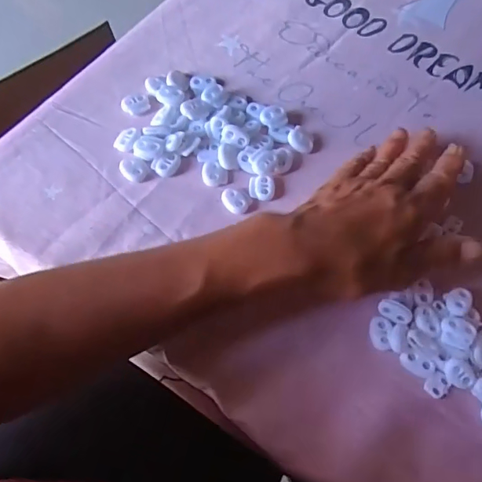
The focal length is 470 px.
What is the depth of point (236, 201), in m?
0.35
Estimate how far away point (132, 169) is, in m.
0.35
